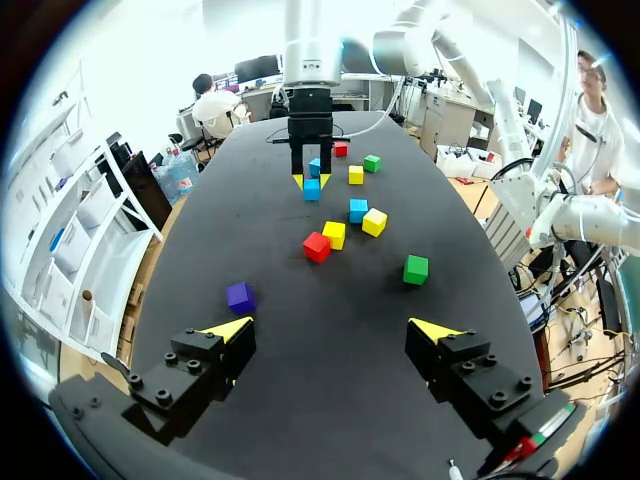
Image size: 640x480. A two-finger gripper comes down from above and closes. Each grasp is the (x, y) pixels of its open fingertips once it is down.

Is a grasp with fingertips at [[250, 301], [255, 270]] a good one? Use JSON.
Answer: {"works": false, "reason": "finger_hits_object"}

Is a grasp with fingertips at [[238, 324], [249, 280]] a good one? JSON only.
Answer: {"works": true}

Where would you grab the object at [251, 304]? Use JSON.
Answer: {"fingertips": [[227, 306], [260, 296]]}

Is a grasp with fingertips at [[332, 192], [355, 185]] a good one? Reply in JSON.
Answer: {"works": false, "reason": "misses"}

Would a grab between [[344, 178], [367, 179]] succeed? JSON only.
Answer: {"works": true}

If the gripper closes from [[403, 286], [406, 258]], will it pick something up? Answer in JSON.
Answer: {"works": true}

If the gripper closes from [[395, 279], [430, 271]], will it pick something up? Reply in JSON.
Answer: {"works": true}

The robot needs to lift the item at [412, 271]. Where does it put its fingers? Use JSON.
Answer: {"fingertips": [[396, 270], [429, 277]]}

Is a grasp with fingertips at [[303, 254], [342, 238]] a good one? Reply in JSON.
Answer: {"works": false, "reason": "finger_hits_object"}

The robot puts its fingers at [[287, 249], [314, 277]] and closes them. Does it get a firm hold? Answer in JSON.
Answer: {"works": false, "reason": "misses"}

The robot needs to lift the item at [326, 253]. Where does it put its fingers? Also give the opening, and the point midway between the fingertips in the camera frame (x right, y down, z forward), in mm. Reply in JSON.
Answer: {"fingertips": [[304, 259], [346, 231]], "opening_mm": 86, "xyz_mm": [-5, 0, 332]}

